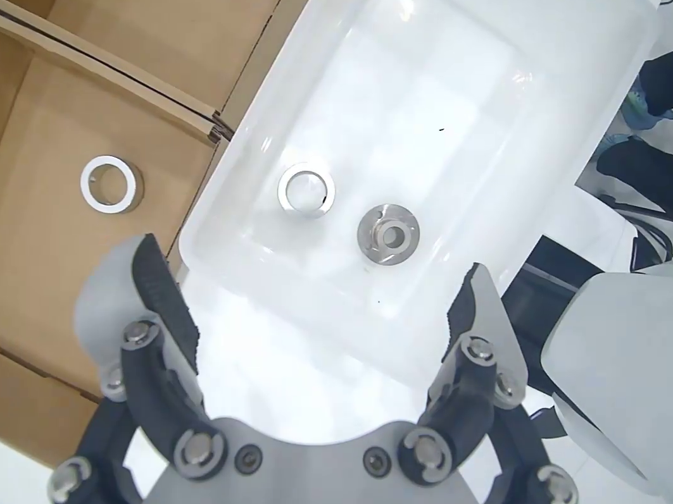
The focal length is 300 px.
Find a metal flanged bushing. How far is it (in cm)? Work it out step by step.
Location: (92, 176)
Edge pixels: (80, 184), (142, 184)
Size in pixels = 142 - 80 = 62 px
Actual size ≈ 5.6 cm
Depth = focal length · actual size / size in pixels = 300 · 5.6 / 62 = 27.1 cm
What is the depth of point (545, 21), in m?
0.230
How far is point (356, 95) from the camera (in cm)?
26.3
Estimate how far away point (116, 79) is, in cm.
19.7
